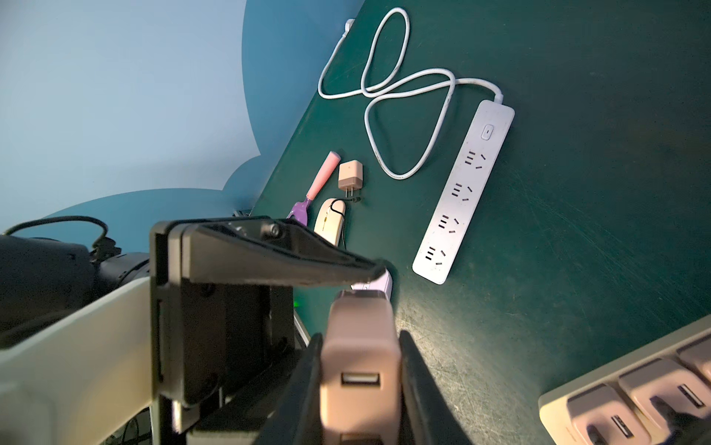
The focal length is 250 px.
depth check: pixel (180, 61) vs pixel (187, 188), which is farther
pixel (187, 188)

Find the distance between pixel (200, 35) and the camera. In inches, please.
18.4

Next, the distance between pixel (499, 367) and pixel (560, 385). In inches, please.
2.2

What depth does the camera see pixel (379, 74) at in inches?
19.6

